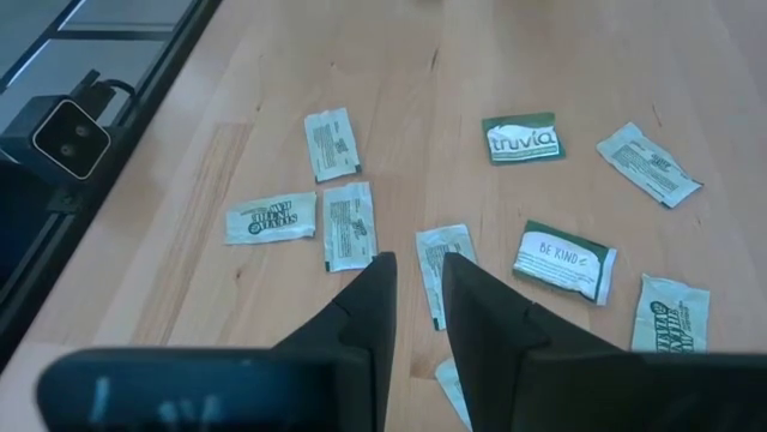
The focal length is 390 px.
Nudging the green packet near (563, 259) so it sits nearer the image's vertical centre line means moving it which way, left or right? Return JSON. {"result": "left"}
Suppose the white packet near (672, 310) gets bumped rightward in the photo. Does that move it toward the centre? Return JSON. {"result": "no"}
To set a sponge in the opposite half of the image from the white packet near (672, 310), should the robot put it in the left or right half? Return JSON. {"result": "left"}
